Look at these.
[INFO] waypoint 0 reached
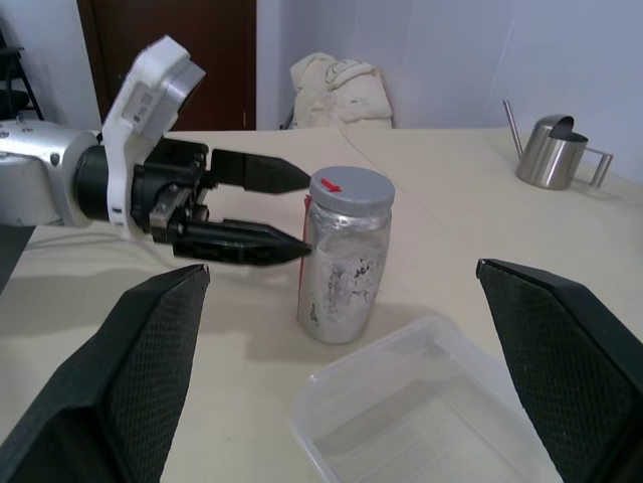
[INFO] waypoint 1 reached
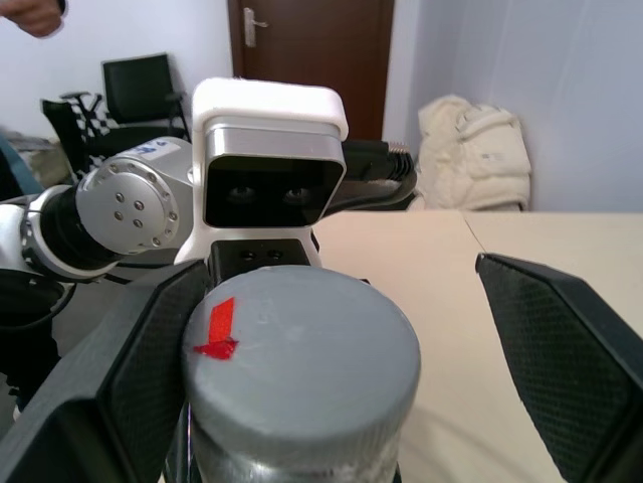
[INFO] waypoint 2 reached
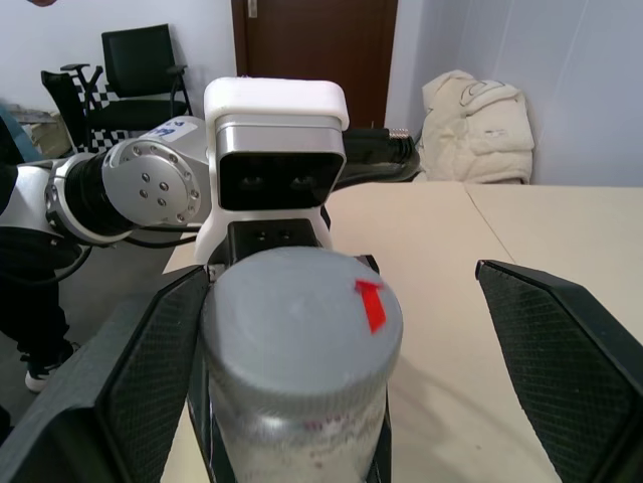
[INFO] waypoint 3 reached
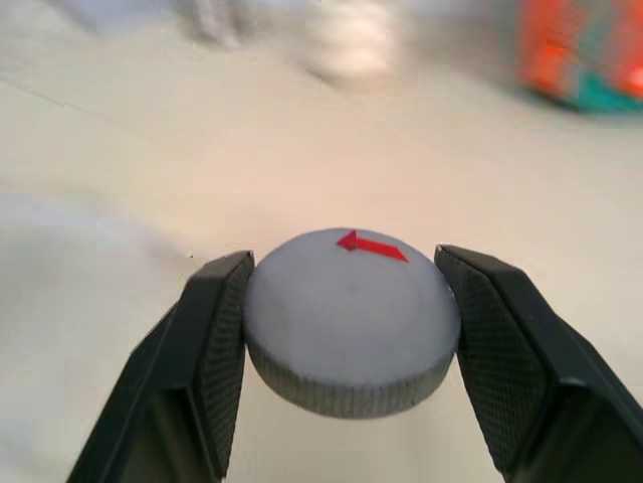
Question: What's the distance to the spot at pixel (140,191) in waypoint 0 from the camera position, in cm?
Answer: 21.9

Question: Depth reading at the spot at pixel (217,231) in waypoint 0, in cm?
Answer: 21.0

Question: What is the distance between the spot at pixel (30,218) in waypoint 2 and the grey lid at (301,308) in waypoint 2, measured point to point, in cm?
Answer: 25.6

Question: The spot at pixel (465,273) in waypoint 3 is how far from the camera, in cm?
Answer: 8.2

